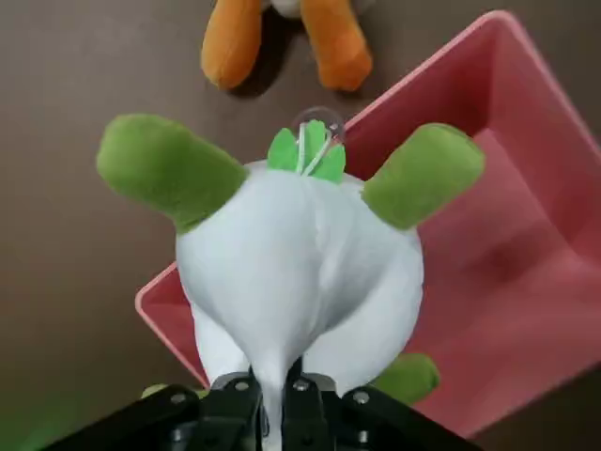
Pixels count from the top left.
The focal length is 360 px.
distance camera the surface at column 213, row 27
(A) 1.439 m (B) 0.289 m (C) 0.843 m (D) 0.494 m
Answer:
(B)
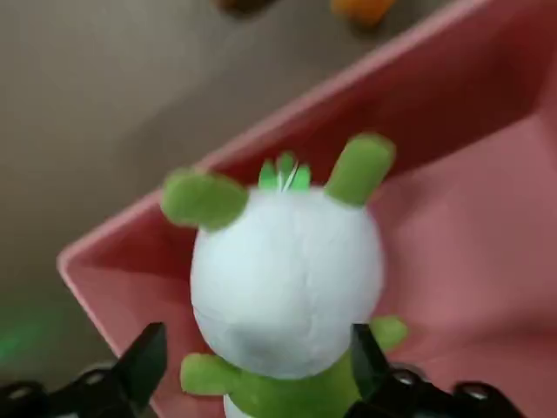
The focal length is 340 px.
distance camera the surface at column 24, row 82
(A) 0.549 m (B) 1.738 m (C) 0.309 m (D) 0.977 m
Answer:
(C)
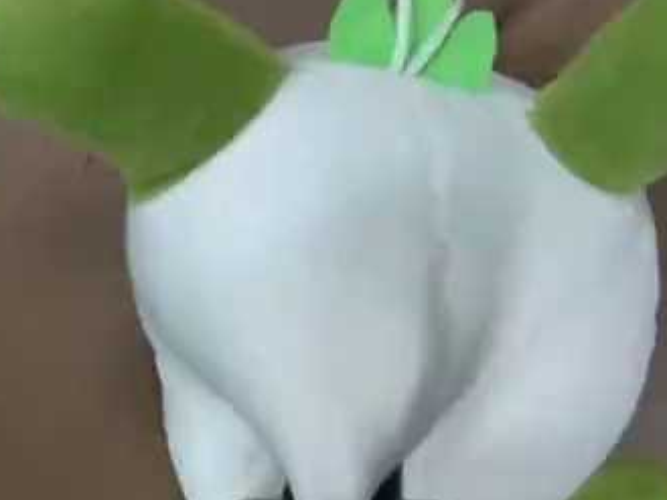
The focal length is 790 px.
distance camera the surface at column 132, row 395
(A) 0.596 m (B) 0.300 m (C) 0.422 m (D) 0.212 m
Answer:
(B)
